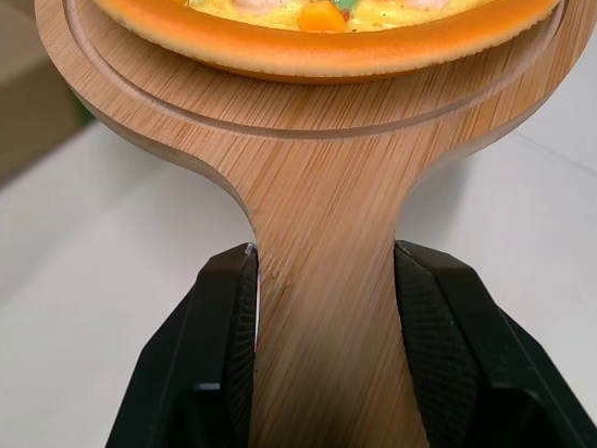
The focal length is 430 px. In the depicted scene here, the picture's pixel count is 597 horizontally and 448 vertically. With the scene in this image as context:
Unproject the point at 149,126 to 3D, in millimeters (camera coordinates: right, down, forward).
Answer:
(-39, -26, 111)

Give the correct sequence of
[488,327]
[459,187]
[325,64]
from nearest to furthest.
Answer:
1. [488,327]
2. [325,64]
3. [459,187]

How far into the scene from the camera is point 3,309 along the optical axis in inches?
7.17

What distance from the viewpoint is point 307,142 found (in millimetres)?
108

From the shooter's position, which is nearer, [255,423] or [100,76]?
[255,423]

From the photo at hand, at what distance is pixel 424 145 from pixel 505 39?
0.100 ft

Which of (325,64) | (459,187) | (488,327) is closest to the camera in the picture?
(488,327)

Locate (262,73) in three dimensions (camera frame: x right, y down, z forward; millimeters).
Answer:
(-9, -37, 105)

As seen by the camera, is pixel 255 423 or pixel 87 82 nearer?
pixel 255 423

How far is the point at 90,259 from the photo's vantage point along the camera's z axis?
19.9cm

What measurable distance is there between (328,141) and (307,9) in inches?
1.35

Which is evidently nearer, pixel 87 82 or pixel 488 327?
pixel 488 327

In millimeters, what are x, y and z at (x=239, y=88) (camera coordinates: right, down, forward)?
(-16, -36, 112)

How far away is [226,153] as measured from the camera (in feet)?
0.35

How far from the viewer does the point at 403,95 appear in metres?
0.11

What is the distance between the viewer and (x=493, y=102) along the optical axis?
11.4 cm

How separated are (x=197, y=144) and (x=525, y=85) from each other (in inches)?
3.57

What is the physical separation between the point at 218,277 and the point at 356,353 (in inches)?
1.28

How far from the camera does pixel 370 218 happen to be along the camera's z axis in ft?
0.32

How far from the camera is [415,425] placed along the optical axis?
8.1cm

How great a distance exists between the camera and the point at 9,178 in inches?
8.01

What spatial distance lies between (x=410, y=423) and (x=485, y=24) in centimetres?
8.8
